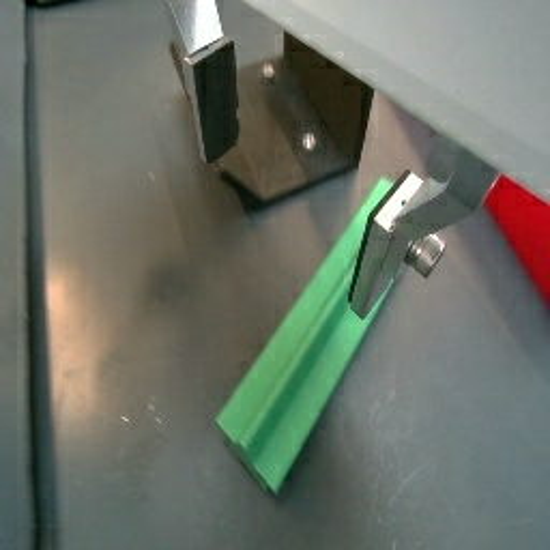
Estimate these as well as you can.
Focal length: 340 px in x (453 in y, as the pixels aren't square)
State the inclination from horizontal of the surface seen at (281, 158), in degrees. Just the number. 0
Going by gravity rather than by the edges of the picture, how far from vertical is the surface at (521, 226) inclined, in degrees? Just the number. 0
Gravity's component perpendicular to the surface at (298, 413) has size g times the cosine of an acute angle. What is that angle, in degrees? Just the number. 1
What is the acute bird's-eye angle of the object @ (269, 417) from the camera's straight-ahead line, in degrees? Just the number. 38
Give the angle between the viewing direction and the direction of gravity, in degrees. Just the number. 34
